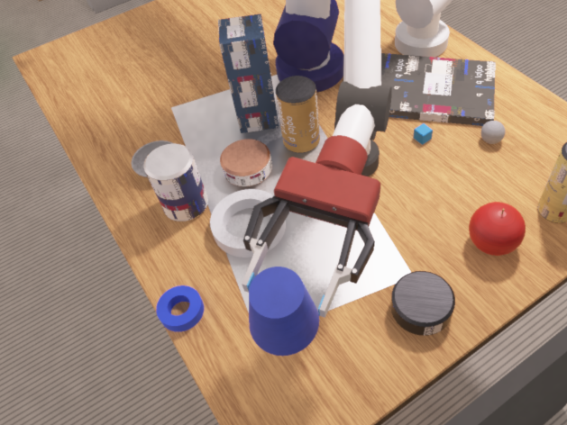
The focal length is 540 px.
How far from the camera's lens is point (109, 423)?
1647 mm

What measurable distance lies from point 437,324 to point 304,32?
0.551 metres

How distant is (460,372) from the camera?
5.283 ft

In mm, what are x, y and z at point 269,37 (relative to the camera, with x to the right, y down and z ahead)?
(-31, -378, 1168)

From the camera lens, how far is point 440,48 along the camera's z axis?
1055 millimetres

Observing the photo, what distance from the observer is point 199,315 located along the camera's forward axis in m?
0.766

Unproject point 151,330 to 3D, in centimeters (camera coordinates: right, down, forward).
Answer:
(-43.5, 39.4, 181.9)

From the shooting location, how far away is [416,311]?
2.304 feet

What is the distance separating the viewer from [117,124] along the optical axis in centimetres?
104.5

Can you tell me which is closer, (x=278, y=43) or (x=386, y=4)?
(x=278, y=43)

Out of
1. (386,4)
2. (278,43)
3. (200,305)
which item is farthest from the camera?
(386,4)

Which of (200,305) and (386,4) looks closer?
(200,305)

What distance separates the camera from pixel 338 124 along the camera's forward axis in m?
0.640

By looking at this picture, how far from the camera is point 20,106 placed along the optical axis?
2618mm

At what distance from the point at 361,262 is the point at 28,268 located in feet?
5.926

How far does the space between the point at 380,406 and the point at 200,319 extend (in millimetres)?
276

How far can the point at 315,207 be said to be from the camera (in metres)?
0.589

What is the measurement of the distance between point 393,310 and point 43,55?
3.133 ft

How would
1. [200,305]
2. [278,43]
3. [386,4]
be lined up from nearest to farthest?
[200,305], [278,43], [386,4]

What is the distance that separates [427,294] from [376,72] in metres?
0.300

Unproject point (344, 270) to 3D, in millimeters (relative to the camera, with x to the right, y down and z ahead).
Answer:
(62, 59, 543)

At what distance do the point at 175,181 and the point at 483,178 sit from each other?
1.614ft
